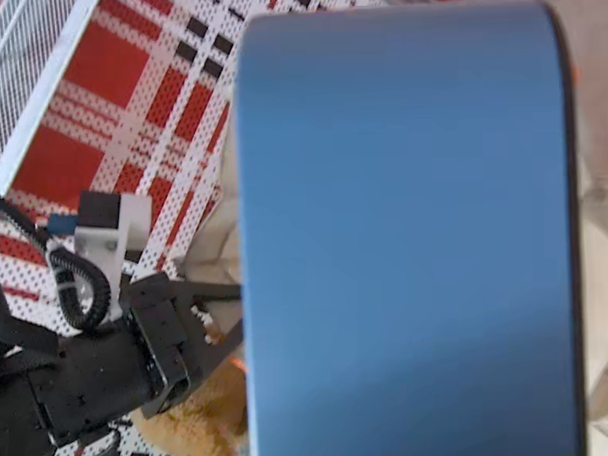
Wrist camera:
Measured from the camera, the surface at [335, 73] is 6.7 centimetres away.
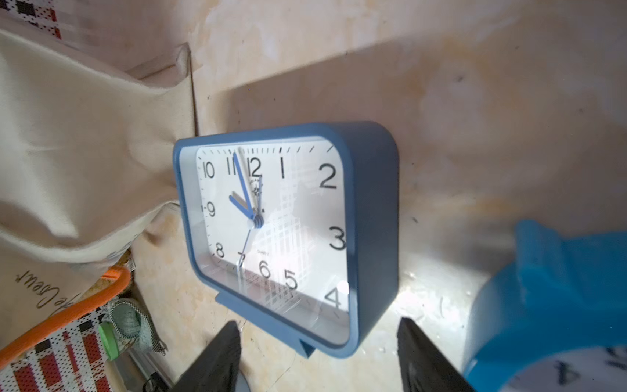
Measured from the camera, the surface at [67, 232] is 17.6 centimetres away.
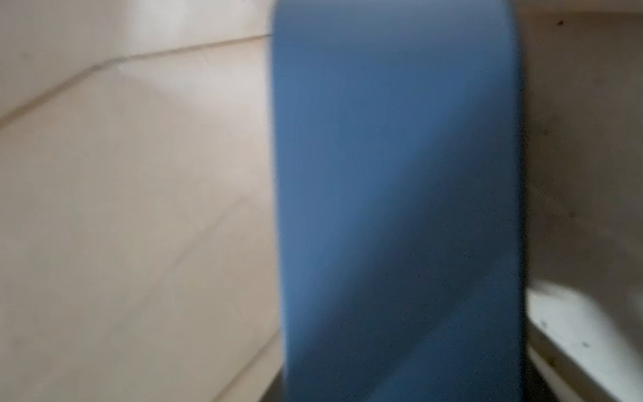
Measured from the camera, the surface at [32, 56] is 14.1 centimetres away.
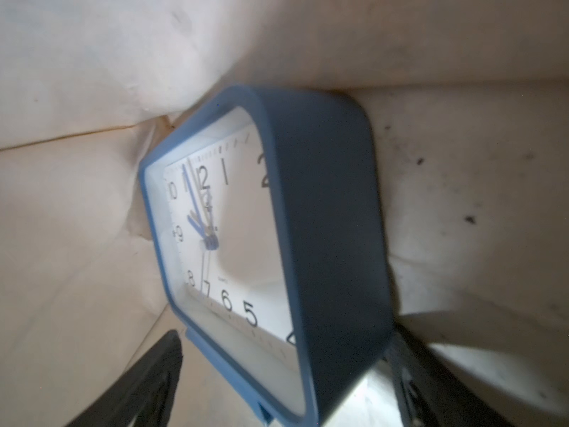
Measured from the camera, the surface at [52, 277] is 15.2 centimetres away.
